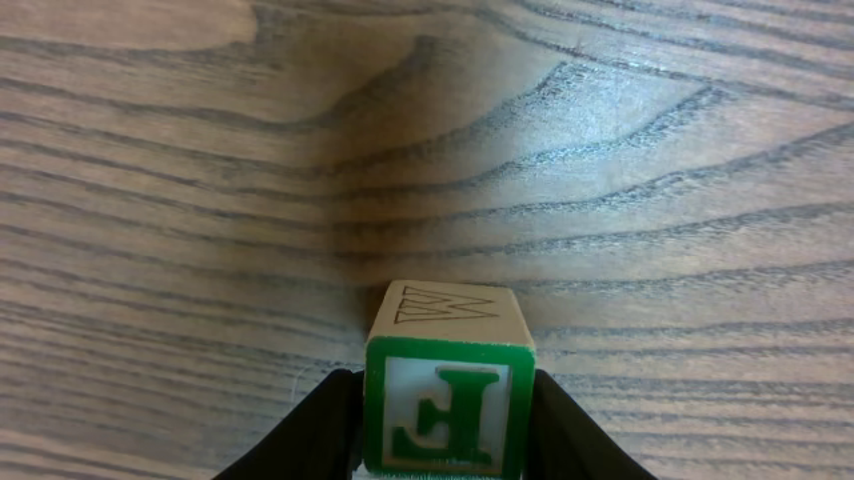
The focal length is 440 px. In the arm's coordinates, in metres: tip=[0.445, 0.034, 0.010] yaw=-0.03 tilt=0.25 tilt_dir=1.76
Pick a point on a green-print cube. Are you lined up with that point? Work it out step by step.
Green-print cube: pixel (451, 354)
Spot straight below the gripper: (424, 394)
Gap right in the picture ≈ 0.005 m
Gap up in the picture ≈ 0.017 m
Picture right, in the arm's axes = (cos(yaw), sin(yaw)) = (cos(-0.03), sin(-0.03)) = (1.000, -0.030)
Picture up, in the arm's axes = (-sin(yaw), cos(yaw)) = (0.030, 1.000)
Move = gap right × picture right + gap up × picture up = 0.005 × (1.000, -0.030) + 0.017 × (0.030, 1.000) = (0.006, 0.017) m
Goal = tip + move = (0.445, 0.034) + (0.006, 0.017) = (0.451, 0.051) m
Distance to move = √(0.006² + 0.017²) = 0.018 m
Lined up (within 0.02 m)? 0.018 < 0.02, so yes
